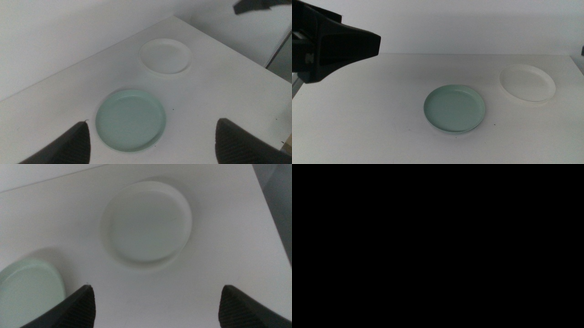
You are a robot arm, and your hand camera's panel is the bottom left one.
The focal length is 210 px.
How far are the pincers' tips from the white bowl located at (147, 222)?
0.308 metres
